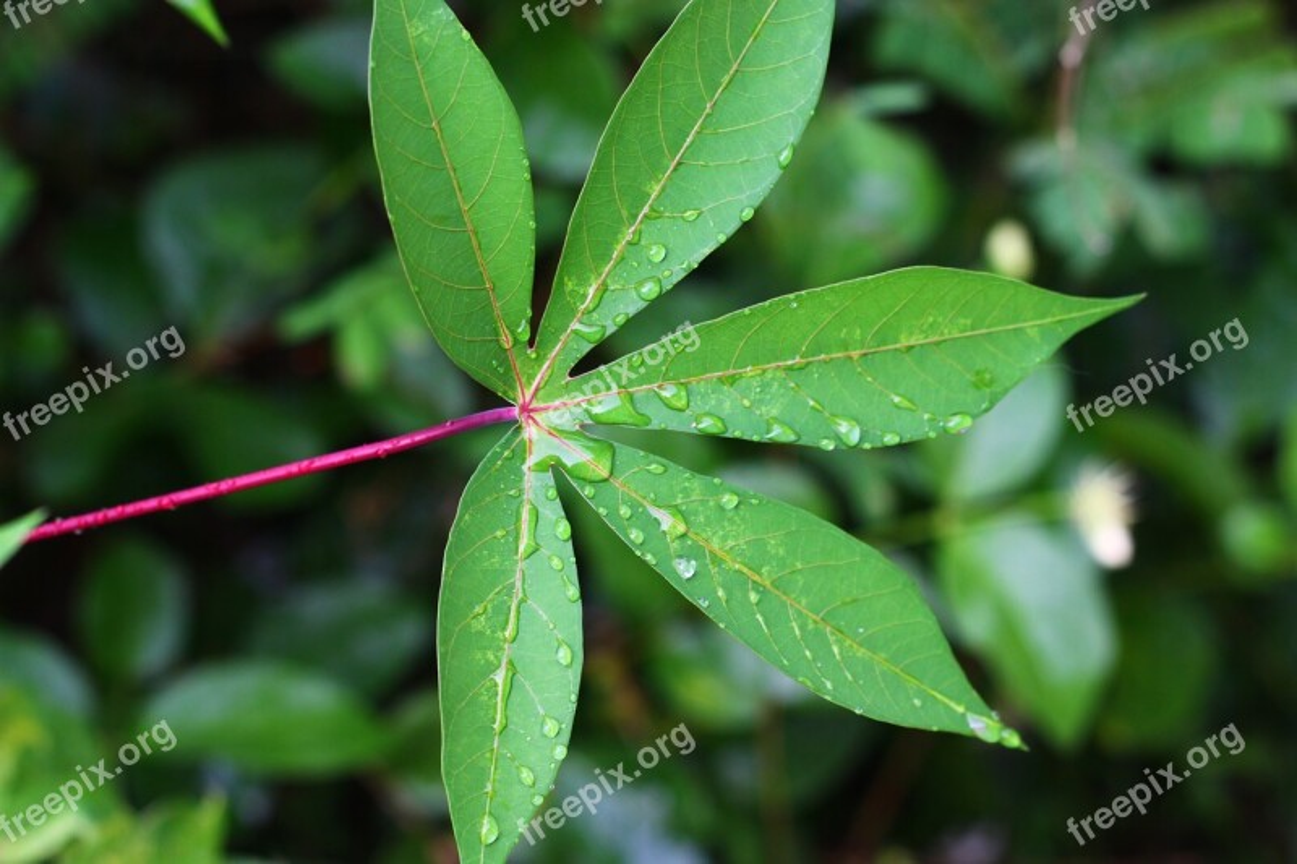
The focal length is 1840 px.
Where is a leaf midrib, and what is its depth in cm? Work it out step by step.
Location: (798, 359)
Opposite edges: (535, 407), (1095, 310)
Size in the image = √((1095 − 535)² + (407 − 310)²) = 568 px
Actual size ≈ 11.1 cm
Distance from the camera = focal length × actual size ÷ size in the image = 1840 × 11.1 ÷ 568 = 36.0 cm
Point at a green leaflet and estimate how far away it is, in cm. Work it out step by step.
Location: (840, 360)
Opposite edges: (548, 409), (1132, 302)
Size in the image = √((1132 − 548)² + (409 − 302)²) = 594 px
Actual size ≈ 11.5 cm
Distance from the camera = focal length × actual size ÷ size in the image = 1840 × 11.5 ÷ 594 = 35.6 cm
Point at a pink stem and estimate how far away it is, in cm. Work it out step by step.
Location: (271, 475)
Opposite edges: (28, 538), (514, 412)
Size in the image = √((514 − 28)² + (538 − 412)²) = 502 px
Actual size ≈ 9.7 cm
Distance from the camera = focal length × actual size ÷ size in the image = 1840 × 9.7 ÷ 502 = 35.6 cm
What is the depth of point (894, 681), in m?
0.345
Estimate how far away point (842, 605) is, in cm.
34.9
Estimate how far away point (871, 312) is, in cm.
35.4
